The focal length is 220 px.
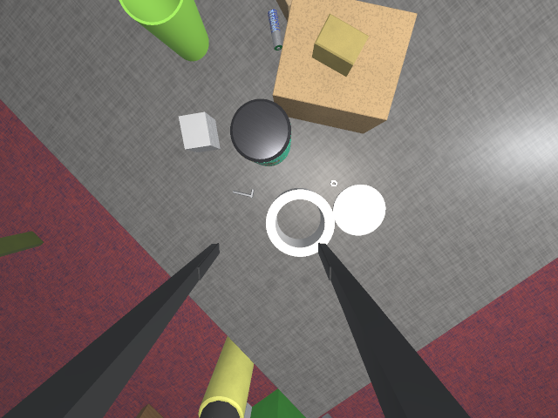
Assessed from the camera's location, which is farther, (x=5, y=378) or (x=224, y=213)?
(x=5, y=378)

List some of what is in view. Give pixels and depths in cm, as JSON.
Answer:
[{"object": "cup", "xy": [173, 29], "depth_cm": 26.8}, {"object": "hex key", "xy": [245, 194], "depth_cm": 38.0}, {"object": "block", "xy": [338, 44], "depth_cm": 23.4}, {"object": "can", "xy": [261, 132], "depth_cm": 26.1}, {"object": "coaster", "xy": [359, 210], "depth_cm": 37.5}, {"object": "box", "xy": [330, 88], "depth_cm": 27.0}]

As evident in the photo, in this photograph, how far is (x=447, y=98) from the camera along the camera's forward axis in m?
0.347

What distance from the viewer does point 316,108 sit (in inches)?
11.30

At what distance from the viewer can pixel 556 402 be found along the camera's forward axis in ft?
4.451

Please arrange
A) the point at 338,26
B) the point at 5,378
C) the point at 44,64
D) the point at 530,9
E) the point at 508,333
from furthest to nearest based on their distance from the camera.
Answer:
the point at 5,378
the point at 508,333
the point at 44,64
the point at 530,9
the point at 338,26

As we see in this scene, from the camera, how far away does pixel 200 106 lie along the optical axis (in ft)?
1.201

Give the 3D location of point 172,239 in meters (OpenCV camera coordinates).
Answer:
(-0.195, 0.055, 0.403)

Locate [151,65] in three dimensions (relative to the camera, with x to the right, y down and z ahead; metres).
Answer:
(-0.208, -0.234, 0.360)

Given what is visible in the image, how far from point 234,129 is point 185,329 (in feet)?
5.008

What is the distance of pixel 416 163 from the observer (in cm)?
36.4

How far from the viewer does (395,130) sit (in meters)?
0.357

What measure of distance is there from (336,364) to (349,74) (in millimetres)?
489

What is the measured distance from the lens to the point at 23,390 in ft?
5.016

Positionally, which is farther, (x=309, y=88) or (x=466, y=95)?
(x=466, y=95)

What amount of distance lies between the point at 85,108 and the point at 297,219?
409mm

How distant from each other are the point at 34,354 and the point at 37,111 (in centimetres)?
200.8

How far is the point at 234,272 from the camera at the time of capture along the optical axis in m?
0.406
